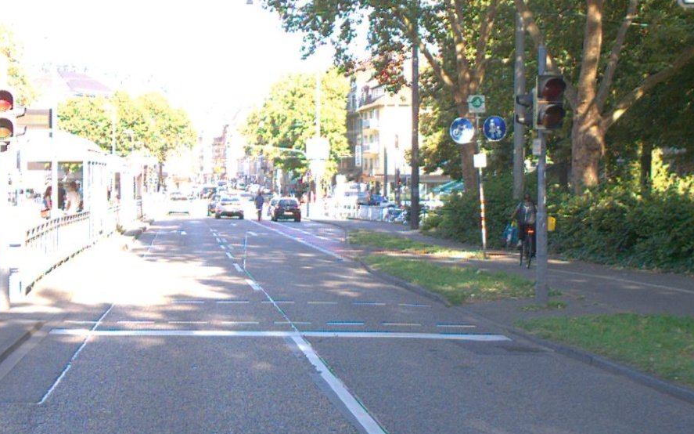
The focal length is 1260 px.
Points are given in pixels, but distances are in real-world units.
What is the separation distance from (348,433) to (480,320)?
9.10 metres

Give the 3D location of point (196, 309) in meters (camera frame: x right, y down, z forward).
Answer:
(-2.20, 1.30, 18.38)

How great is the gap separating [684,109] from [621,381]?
139 feet

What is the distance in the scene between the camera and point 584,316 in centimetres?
1625

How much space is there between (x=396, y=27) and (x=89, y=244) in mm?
19968

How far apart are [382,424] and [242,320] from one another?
7.91 m

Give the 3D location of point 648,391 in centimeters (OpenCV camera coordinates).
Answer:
(260, 144, 1128)

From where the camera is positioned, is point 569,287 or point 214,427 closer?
point 214,427

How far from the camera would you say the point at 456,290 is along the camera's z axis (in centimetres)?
2127

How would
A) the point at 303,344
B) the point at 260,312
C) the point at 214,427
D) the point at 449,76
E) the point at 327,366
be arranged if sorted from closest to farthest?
the point at 214,427 → the point at 327,366 → the point at 303,344 → the point at 260,312 → the point at 449,76

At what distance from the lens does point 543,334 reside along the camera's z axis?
50.8ft

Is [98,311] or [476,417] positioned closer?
[476,417]

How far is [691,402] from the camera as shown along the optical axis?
1077 centimetres

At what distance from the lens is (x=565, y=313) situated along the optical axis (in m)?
17.4

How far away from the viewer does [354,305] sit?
1938 centimetres

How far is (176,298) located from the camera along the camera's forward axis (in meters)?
20.3

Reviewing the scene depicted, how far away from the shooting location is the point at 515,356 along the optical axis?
13.5 m

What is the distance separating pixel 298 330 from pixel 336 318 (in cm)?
181

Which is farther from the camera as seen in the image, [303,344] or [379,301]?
[379,301]

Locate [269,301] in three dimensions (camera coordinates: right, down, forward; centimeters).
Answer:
(-122, 126, 1993)

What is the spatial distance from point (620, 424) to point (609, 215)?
19.2 metres

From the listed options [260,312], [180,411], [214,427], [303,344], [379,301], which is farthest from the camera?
[379,301]

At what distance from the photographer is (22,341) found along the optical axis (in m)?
13.5
